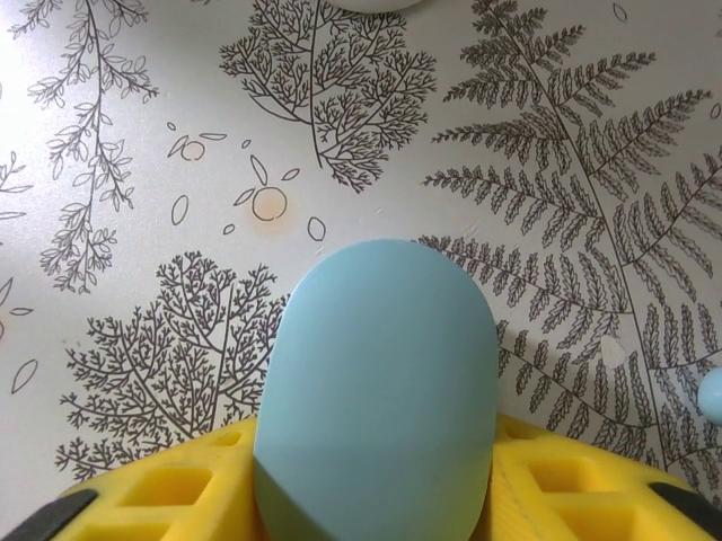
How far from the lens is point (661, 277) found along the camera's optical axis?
10.6 cm

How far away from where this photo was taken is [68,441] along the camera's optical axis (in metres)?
0.10

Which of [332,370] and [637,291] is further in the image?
[637,291]

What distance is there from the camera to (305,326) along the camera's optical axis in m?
0.08

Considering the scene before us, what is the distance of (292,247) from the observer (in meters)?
0.11

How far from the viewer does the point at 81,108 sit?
118mm

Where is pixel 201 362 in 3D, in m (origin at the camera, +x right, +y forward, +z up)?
(-0.037, 0.100, -0.021)

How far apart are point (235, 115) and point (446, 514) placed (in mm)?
105

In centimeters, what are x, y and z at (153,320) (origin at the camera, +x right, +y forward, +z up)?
(-4.9, 10.3, -1.2)

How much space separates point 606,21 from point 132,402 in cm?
16.1

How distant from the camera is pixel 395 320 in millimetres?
77

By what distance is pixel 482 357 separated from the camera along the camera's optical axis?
0.08m

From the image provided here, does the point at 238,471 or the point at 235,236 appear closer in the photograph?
the point at 238,471

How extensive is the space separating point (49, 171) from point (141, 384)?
0.06 m

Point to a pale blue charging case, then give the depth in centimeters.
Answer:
(379, 361), 7.4 centimeters

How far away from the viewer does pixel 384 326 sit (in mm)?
77
